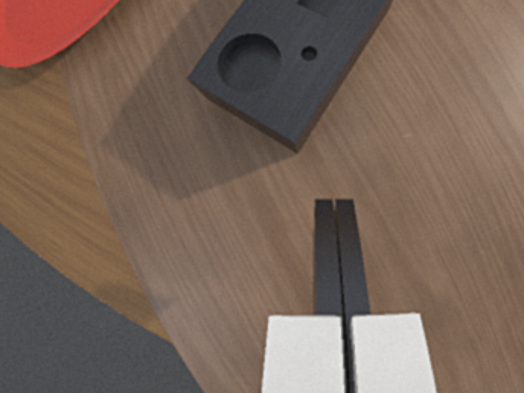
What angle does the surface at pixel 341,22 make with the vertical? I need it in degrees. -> 90°
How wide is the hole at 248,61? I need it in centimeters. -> 3cm
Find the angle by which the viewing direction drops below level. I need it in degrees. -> 82°
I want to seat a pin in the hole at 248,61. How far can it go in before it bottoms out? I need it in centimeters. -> 1cm
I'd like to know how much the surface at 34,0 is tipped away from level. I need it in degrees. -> 0°
